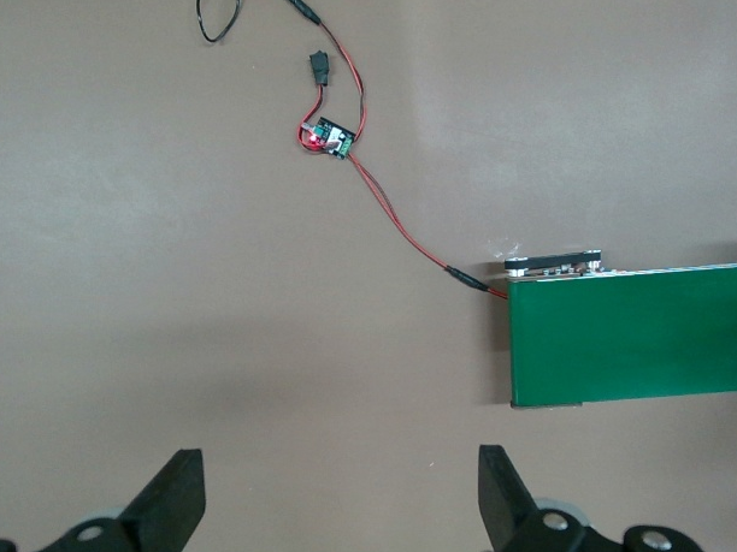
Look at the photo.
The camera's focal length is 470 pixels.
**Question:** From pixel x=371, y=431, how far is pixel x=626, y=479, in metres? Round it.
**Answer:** 0.35 metres

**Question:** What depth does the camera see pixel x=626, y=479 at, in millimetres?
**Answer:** 623 millimetres

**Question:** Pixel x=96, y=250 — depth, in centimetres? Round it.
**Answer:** 61 centimetres

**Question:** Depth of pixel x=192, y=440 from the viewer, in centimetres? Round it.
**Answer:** 63 centimetres

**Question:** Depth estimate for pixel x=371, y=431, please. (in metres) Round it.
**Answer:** 0.62 metres

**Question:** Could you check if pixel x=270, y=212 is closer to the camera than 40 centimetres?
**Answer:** no

